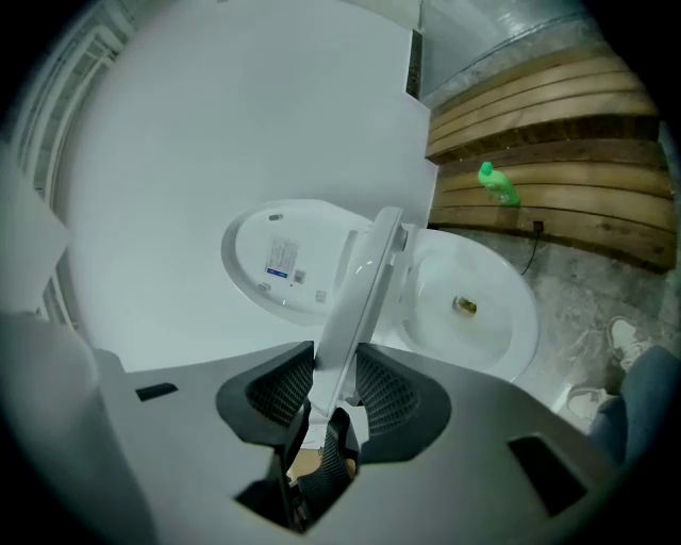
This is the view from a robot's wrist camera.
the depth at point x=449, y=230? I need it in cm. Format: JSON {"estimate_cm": 66.5}
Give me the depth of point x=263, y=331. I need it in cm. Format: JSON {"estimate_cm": 65.9}
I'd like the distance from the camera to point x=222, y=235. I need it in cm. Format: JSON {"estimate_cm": 50.2}
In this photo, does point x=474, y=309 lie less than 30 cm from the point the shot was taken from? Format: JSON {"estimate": false}
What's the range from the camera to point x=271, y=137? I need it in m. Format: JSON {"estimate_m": 0.491}
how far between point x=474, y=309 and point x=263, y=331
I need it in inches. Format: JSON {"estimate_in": 32.8}
